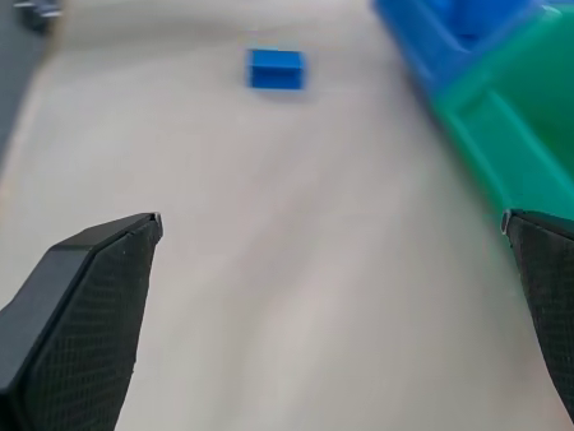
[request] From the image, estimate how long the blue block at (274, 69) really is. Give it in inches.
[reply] 1.2 in
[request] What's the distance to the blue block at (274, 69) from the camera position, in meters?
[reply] 0.275 m
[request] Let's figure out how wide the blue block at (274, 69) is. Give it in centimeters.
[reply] 2.1 cm
